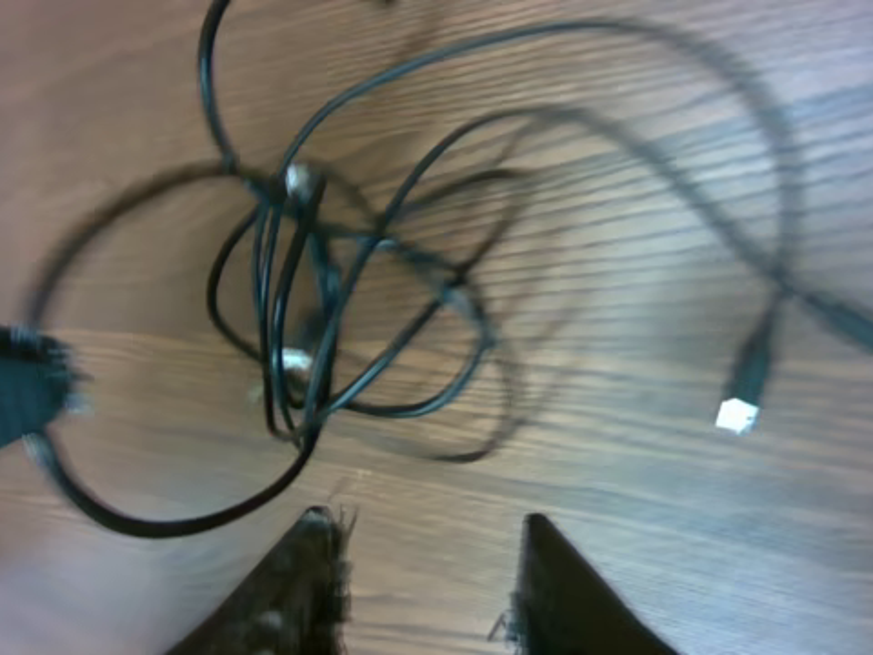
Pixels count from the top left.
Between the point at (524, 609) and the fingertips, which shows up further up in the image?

the fingertips

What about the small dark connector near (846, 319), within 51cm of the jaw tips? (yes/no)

yes

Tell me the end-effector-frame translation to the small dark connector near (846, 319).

right 16.9cm / down 2.8cm / forward 15.3cm

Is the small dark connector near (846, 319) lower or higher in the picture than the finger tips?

higher

